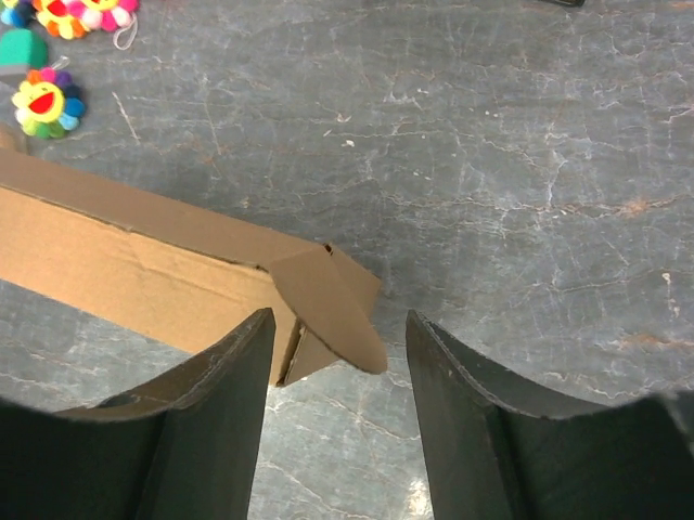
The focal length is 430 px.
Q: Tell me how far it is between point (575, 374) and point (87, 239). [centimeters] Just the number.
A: 32.6
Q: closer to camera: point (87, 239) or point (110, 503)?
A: point (110, 503)
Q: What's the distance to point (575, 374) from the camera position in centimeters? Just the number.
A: 31.2
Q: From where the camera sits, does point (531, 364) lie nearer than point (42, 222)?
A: No.
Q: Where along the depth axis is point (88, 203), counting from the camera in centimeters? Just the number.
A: 19.7
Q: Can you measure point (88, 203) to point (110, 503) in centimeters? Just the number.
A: 18.3
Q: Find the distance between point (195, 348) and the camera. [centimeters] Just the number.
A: 18.0
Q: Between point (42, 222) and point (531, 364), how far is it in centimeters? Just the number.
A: 32.2
